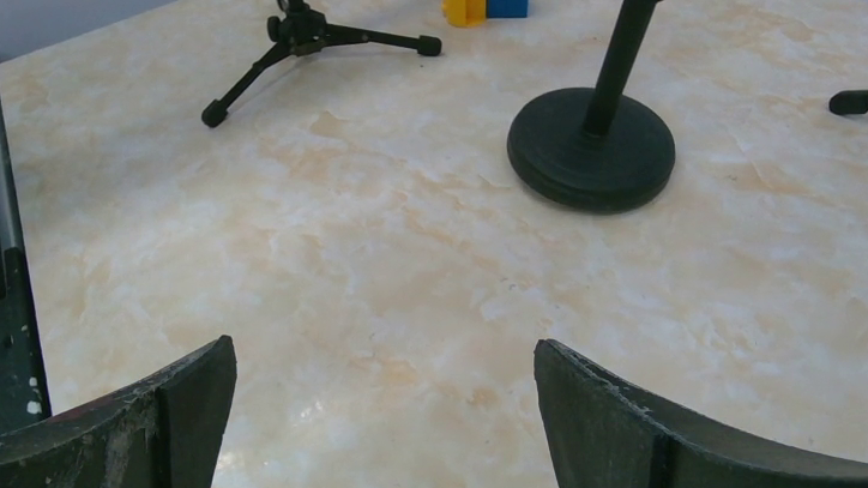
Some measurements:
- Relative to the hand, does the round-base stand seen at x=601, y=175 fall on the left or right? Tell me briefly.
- I'm going with right.
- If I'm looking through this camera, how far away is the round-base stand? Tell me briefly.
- That's 13.0 in.
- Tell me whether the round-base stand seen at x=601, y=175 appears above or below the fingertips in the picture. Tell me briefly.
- The round-base stand seen at x=601, y=175 appears above the fingertips in the picture.
